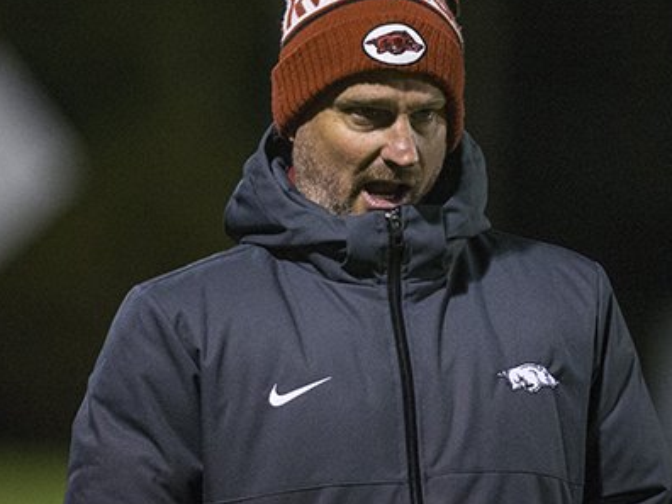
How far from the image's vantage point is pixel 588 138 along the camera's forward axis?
43890mm

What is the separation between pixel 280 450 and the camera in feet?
23.9

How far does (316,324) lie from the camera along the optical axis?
7.45 metres

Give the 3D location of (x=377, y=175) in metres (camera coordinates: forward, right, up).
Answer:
(7.58, 0.06, 0.12)

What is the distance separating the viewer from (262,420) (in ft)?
24.1

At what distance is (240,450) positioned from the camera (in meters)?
7.34

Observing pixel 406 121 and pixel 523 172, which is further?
pixel 523 172

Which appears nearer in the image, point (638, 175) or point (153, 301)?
point (153, 301)

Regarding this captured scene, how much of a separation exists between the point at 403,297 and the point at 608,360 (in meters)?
0.39

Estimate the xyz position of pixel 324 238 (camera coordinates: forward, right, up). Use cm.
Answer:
(748, -2, 2)

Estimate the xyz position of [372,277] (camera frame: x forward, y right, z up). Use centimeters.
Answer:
(751, 6, -4)

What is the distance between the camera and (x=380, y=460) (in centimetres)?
726

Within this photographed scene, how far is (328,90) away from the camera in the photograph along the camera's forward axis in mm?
7679

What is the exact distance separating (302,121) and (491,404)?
70 centimetres

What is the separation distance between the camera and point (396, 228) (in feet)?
24.4

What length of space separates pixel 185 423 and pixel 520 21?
36540 mm

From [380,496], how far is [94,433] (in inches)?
21.6

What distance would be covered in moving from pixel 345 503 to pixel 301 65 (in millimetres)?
830

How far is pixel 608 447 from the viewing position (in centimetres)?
765

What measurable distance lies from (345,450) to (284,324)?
275mm
